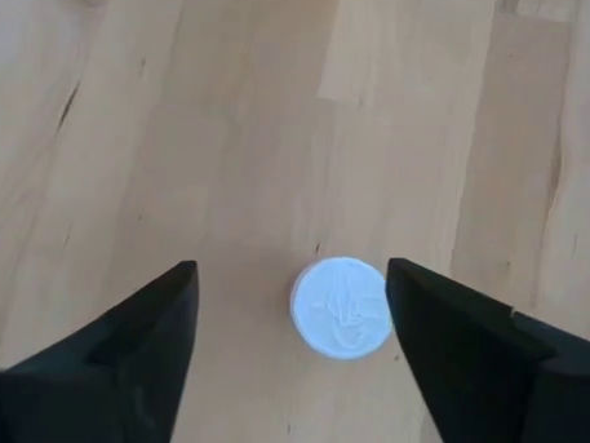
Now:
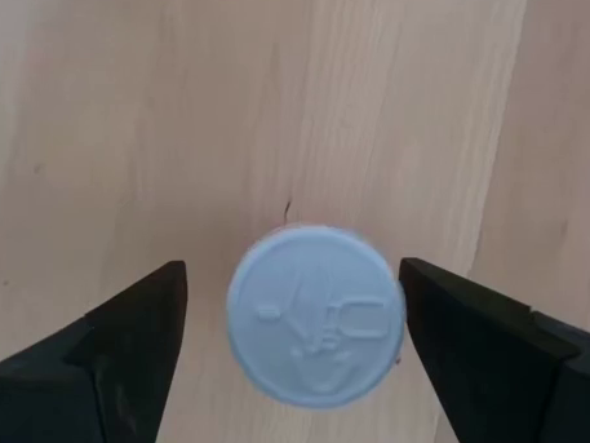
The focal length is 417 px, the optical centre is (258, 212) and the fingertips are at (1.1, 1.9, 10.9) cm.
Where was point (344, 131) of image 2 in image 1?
[355, 198]
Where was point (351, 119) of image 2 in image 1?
[360, 190]
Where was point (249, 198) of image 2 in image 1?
[290, 242]
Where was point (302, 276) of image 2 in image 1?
[336, 286]
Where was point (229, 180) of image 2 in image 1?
[275, 229]
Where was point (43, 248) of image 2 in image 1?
[143, 272]
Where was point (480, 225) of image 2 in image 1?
[449, 263]
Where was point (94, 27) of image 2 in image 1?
[184, 120]
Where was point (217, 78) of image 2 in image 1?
[268, 158]
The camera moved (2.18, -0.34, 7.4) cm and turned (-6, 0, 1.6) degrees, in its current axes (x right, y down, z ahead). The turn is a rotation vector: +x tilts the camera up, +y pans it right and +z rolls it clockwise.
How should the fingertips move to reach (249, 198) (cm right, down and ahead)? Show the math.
In image 1: (290, 242)
Lens distortion: small
With the camera's turn undone = (290, 242) rotated by (6, 0, -1.6) degrees = (290, 197)
Disparity in x = 290 − 249 = 41 px
Pixels from centre = 290 − 258 = 32 px
Depth = (focal length × move right − pixels from centre × move ahead) ÷ disparity = (417 × 2.18 − 32 × 7.4) ÷ 41 = (909.06 − 236.8) ÷ 41 = 672.26 ÷ 41 = 16.4 cm
Right of the camera = (x − centre x) × depth ÷ focal length = (249 − 258) × 16.4 ÷ 417 = -0.4 cm
Down from the camera = (y − centre y) × depth ÷ focal length = (198 − 212) × 16.4 ÷ 417 = -0.6 cm
Offset = (right, down, depth) − fingertips = (-0.4, -0.6, 16.4) − (1.1, 1.9, 10.9) = (-1.5, -2.5, 5.5) cm
Would the fingertips close on that exact spot? no
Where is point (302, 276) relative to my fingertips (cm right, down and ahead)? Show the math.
In image 1: (336, 286)
Lens distortion: small
With the camera's turn undone = (336, 286) rotated by (6, 0, -1.6) degrees = (336, 239)
Disparity in y = 239 − 276 = -37 px
Pixels from centre = 239 − 212 = 27 px
Depth = (focal length × move down − pixels from centre × move ahead) ÷ disparity = (417 × (-0.34) − 27 × 7.4) ÷ (-37) = (-141.78 − 199.8) ÷ (-37) = -341.58 ÷ (-37) = 9.2 cm
Right of the camera = (x − centre x) × depth ÷ focal length = (302 − 258) × 9.2 ÷ 417 = 1.0 cm
Down from the camera = (y − centre y) × depth ÷ focal length = (276 − 212) × 9.2 ÷ 417 = 1.4 cm
Offset = (right, down, depth) − fingertips = (1.0, 1.4, 9.2) − (1.1, 1.9, 10.9) = (-0.1, -0.5, -1.7) cm
Would the fingertips close on that exact spot? yes
